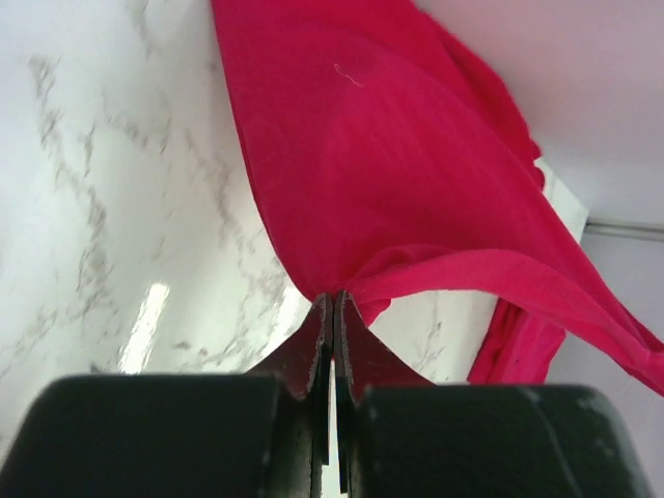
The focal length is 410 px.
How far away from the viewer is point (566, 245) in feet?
1.10

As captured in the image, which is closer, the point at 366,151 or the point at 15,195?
the point at 15,195

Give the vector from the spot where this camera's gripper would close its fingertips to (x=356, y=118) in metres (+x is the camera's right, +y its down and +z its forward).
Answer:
(0.016, -0.124, 0.175)

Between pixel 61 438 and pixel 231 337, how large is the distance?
0.35m

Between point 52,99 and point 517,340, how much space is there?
25.58 inches

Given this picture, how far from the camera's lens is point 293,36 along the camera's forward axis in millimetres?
329

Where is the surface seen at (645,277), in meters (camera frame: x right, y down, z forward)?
(0.615, 0.053, 0.804)

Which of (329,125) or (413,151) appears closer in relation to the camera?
(329,125)

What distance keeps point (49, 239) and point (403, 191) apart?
252mm

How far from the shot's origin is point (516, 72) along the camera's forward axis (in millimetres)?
483

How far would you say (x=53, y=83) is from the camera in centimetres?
25.6

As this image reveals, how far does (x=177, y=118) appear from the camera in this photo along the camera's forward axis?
1.006 feet

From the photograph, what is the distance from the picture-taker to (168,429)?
3.2 cm

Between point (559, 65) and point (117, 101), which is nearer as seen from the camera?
point (117, 101)

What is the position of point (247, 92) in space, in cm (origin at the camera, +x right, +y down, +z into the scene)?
(-6.7, -11.7, 30.0)

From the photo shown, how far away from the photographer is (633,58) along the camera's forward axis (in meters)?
0.40

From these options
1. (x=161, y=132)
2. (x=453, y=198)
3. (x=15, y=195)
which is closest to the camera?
(x=15, y=195)

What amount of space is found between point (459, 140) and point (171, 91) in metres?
0.24

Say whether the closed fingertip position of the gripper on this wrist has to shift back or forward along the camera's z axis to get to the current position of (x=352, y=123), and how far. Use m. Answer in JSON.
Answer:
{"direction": "forward", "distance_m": 0.171}

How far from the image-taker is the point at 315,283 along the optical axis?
18.5 cm

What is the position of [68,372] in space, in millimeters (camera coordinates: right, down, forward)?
(-193, 88, 288)

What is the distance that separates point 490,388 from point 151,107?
0.32 m

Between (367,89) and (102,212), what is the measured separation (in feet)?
0.74

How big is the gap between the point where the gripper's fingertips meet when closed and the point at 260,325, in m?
0.25

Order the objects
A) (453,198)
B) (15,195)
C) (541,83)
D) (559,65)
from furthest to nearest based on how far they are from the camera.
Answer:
(541,83)
(559,65)
(453,198)
(15,195)

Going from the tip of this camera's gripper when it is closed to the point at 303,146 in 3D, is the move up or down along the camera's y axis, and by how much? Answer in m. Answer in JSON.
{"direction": "up", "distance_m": 0.092}

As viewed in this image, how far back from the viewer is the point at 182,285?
33.0cm
